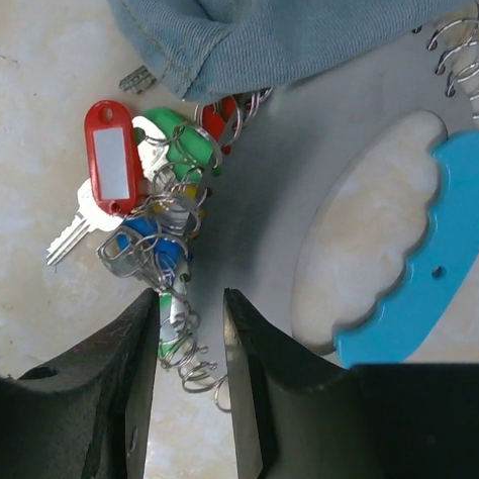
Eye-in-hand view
Q: Which direction, right or left, gets the red tag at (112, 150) over to the grey cloth at (210, 46)?
A: right
Q: Is the red tag too wide to fit in the gripper, which opens to 0.91 centimetres?
A: Yes.
Q: Say whether the grey cloth at (210, 46) appears up or down from the red tag in the image.
A: up
